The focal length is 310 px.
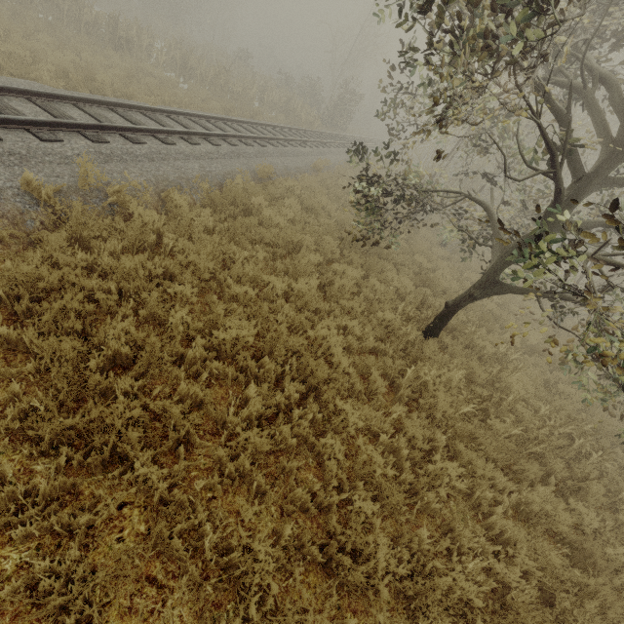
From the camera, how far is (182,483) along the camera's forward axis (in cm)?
339

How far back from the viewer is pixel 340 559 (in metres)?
3.23

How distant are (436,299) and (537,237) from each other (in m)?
5.85

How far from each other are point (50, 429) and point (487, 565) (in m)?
5.06

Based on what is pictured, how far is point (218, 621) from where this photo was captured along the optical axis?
2.63 m

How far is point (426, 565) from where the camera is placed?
3.61 metres

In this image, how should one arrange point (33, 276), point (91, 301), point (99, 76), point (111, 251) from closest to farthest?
1. point (33, 276)
2. point (91, 301)
3. point (111, 251)
4. point (99, 76)

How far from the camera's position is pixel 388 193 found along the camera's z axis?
785 centimetres

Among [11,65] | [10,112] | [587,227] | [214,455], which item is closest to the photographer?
[214,455]

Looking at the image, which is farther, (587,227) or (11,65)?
(11,65)

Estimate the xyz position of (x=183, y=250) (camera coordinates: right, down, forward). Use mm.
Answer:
(-2515, -1215, 6121)

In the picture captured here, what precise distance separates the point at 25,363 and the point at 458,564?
18.3ft

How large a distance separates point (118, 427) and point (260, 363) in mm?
2094

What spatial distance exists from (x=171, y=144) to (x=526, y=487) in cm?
1135

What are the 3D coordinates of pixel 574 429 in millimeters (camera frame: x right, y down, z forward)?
(5563, 2487, 6605)

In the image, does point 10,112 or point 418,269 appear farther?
point 418,269

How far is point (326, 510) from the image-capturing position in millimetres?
3795

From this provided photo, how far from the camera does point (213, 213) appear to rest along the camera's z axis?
7.89 m

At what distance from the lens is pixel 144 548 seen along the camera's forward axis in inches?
110

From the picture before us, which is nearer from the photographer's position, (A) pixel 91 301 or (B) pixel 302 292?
(A) pixel 91 301

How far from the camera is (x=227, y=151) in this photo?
10578 mm

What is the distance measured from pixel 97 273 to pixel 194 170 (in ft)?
16.5
